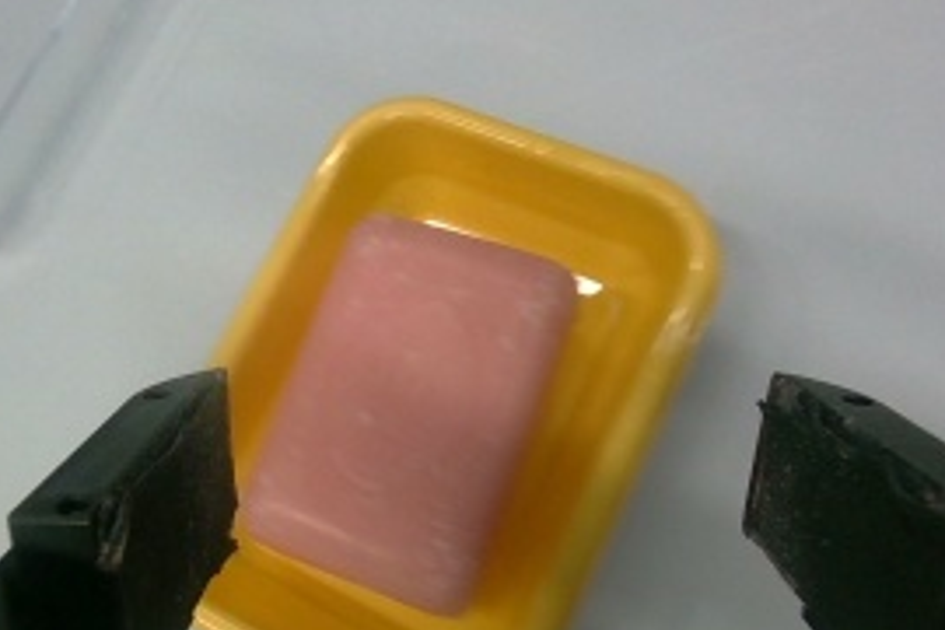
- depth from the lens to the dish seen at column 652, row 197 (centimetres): 16
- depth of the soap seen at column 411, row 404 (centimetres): 15
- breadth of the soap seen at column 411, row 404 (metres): 0.05
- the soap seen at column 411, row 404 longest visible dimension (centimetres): 8
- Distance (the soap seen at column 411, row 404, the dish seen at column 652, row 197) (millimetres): 68
